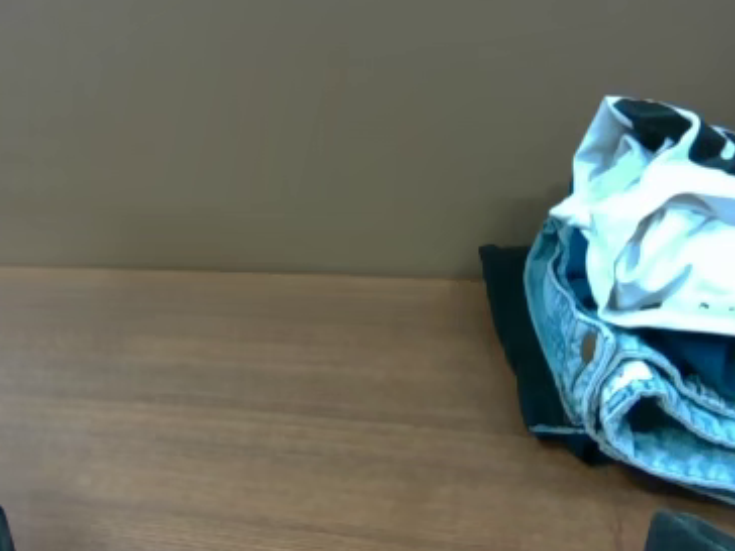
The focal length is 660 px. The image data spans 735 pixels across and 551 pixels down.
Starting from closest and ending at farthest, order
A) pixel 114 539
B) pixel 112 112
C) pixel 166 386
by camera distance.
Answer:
1. pixel 114 539
2. pixel 166 386
3. pixel 112 112

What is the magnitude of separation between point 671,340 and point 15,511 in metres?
0.378

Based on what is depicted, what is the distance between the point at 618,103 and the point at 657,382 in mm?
204

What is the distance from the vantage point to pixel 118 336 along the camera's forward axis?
0.548m

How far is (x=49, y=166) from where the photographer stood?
0.638m

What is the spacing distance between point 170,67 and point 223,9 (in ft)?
0.235

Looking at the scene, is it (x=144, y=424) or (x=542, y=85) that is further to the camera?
(x=542, y=85)

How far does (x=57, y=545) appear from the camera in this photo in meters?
0.334

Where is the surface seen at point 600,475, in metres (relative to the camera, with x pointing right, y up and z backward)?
(0.134, -0.115, -0.376)

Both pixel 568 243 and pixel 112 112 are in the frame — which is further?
pixel 112 112

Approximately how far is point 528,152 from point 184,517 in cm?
40.2

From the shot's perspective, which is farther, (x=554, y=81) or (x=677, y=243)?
(x=554, y=81)

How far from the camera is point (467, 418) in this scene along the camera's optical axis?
42.8 cm

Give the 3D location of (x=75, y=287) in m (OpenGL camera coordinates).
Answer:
(-0.291, -0.012, -0.639)

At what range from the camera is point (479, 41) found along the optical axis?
21.04 inches

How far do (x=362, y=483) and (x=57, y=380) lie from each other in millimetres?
261

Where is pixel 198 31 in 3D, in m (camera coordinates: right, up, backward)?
(-0.144, 0.208, -0.560)

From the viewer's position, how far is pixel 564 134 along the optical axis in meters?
0.560

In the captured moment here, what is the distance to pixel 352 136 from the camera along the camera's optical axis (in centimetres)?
58.4

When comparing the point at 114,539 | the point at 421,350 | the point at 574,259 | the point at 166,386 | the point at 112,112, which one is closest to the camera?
the point at 114,539

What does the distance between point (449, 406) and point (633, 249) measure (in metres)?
0.157

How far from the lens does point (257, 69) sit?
56.8cm

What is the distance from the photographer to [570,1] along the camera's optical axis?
0.512 m
